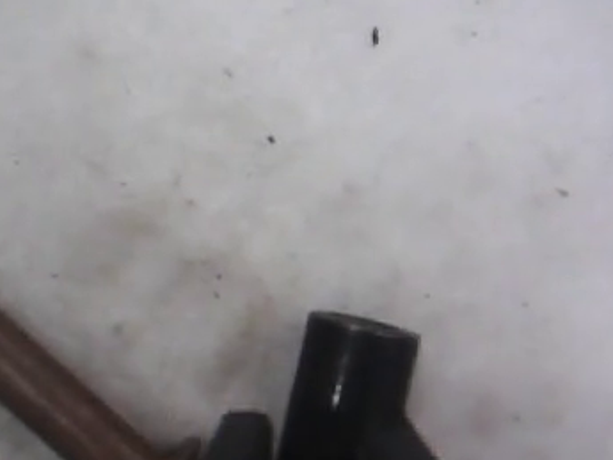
the spot at pixel (317, 150) depth:
5.5 inches
depth of the counter at pixel (601, 112):
5.8 inches
camera depth of the sleeve at pixel (347, 398):
4.8 inches
the spot at pixel (11, 293) z-depth:
5.2 inches
spatial distance the sleeve at pixel (347, 398) to the counter at pixel (601, 112):
2.6 inches
lens-to-spot at pixel (580, 267) distance:
5.7 inches
distance from camera to the spot at pixel (546, 375):
5.7 inches
